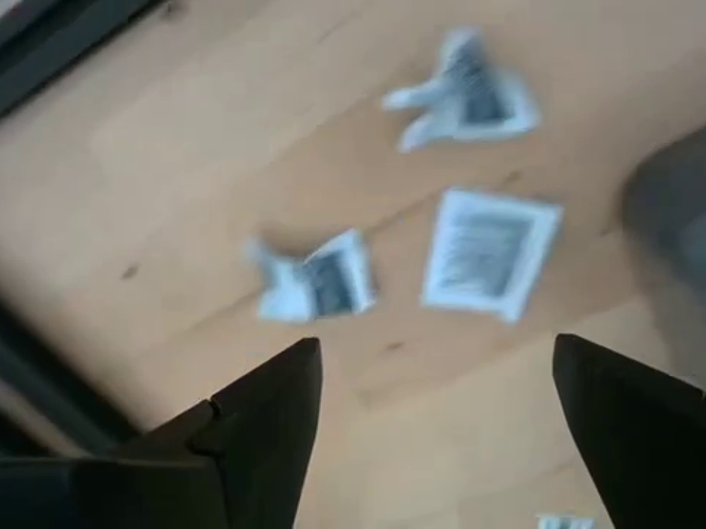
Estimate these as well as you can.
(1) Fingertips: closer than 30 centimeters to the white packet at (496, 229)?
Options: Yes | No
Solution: Yes
